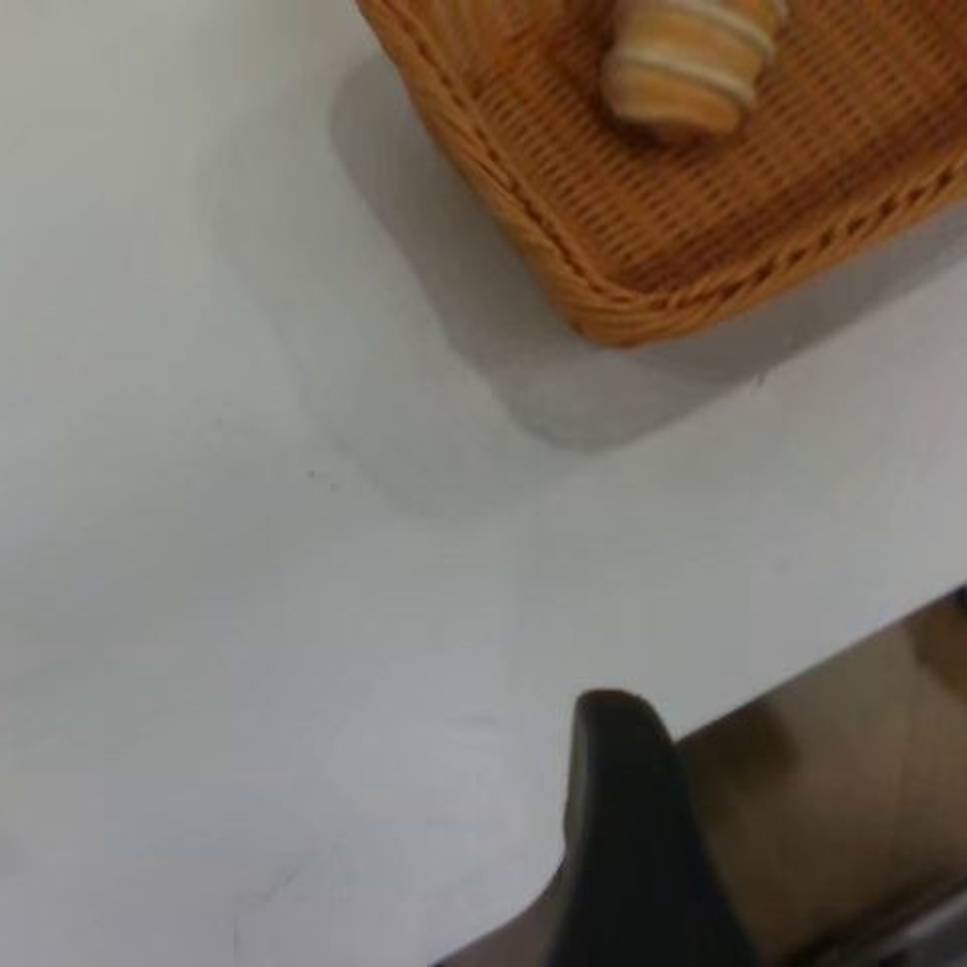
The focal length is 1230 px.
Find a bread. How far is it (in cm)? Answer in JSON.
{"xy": [685, 71], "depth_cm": 46.2}
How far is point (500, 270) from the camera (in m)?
0.49
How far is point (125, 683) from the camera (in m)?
0.42
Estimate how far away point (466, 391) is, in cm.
46.6
